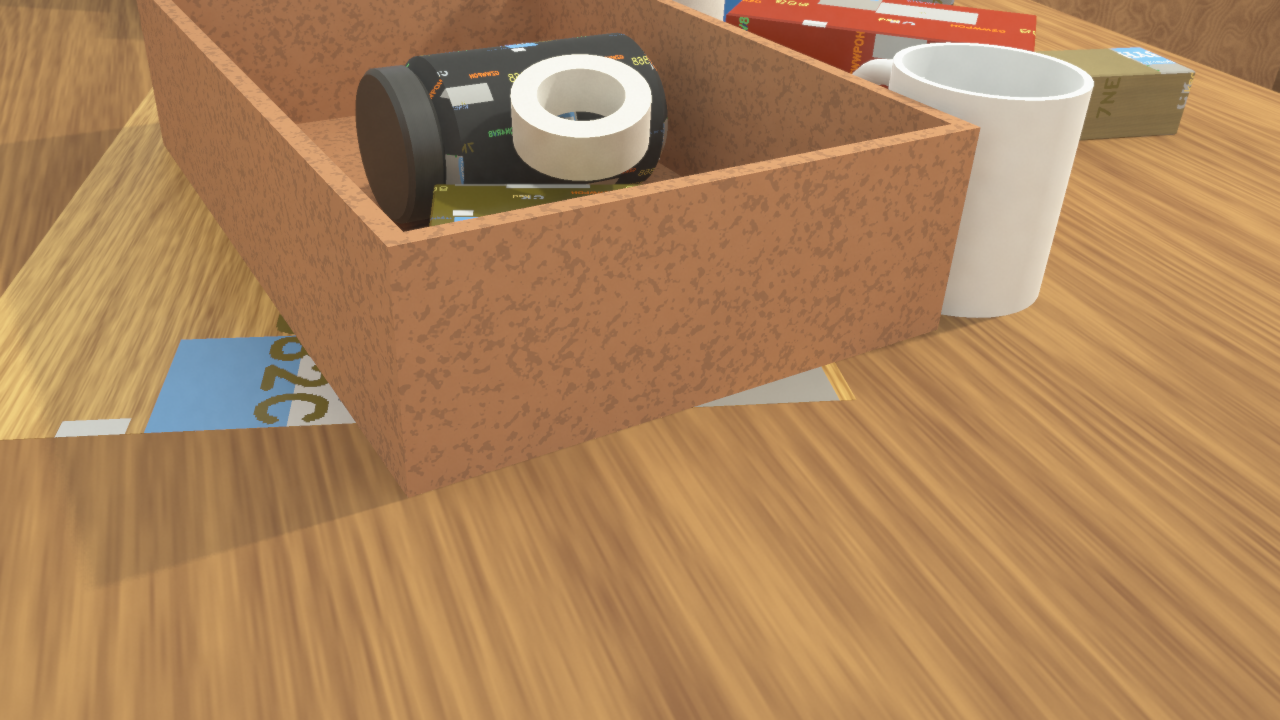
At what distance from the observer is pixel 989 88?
423mm

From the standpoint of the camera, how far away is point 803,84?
0.413 meters

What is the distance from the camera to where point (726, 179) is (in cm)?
30.7

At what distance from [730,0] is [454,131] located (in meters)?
0.303

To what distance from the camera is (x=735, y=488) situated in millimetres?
309

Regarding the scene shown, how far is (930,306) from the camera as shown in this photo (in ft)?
1.262

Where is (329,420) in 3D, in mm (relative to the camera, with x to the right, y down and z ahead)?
(-93, 18, 328)

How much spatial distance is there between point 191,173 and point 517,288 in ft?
0.814

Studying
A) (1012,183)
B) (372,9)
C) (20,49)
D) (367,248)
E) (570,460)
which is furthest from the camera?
(20,49)

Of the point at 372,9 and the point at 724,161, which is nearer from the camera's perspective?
the point at 724,161

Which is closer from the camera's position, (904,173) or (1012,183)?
(904,173)

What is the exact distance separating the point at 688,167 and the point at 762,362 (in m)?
0.167

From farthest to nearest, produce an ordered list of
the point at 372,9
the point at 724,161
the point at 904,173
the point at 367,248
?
the point at 372,9 > the point at 724,161 > the point at 904,173 > the point at 367,248

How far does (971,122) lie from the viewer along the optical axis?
0.367 metres

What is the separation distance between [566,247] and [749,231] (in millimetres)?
61

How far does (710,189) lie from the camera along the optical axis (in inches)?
12.02

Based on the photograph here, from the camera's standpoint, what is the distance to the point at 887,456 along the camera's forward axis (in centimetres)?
32.6

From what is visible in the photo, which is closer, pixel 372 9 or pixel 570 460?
pixel 570 460

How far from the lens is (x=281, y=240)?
0.353 metres

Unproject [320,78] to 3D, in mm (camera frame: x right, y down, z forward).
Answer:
(-154, -136, 531)

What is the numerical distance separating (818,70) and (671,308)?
13.7 cm

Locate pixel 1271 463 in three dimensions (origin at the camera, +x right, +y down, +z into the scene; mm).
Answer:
(190, 31, 332)

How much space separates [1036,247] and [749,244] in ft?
0.433
